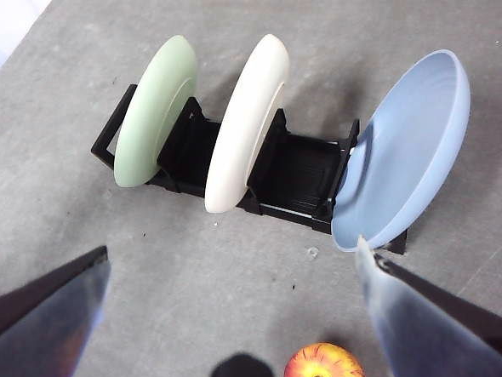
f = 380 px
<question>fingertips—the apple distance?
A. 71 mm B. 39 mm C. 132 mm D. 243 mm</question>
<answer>D</answer>
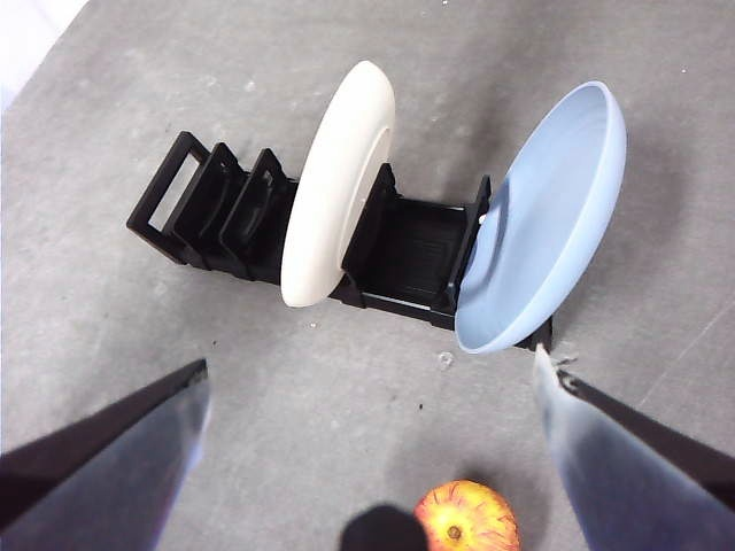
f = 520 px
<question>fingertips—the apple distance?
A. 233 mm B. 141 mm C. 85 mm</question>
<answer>A</answer>
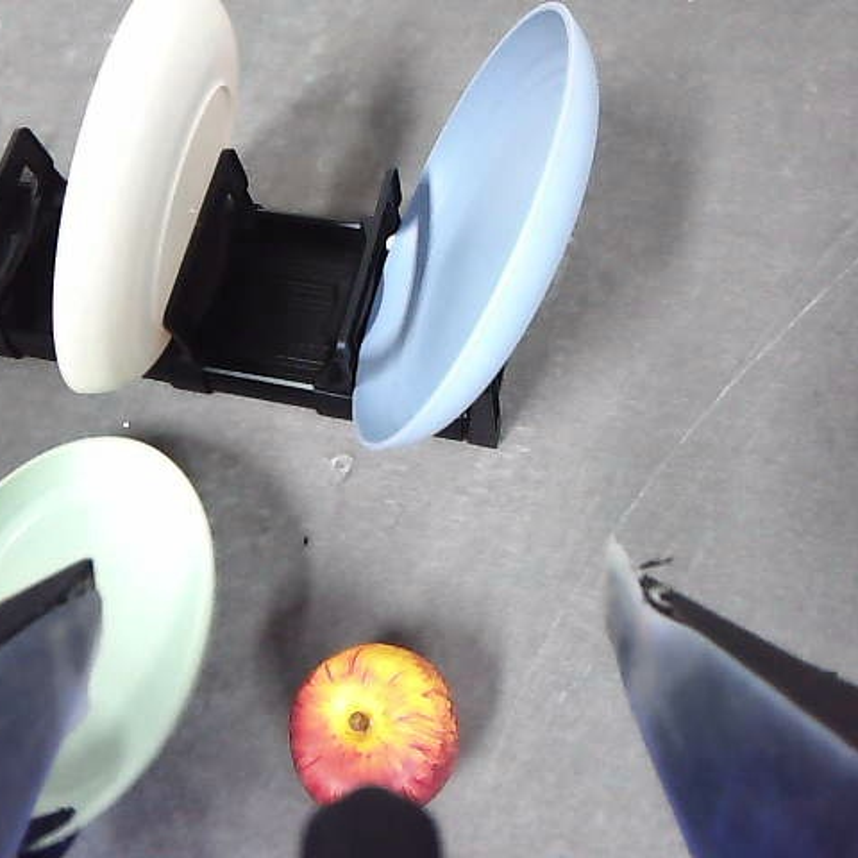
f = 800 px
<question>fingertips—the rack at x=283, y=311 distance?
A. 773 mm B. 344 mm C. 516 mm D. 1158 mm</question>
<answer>B</answer>
